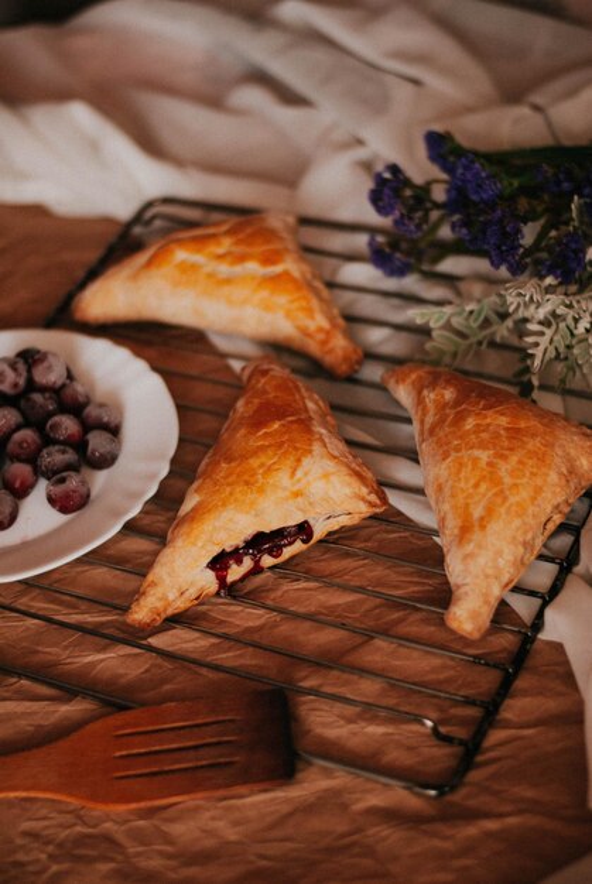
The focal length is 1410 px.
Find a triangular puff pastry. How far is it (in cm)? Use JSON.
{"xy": [228, 290], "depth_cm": 68.1}
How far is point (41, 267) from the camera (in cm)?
75.6
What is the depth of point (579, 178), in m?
0.648
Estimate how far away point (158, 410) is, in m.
0.634
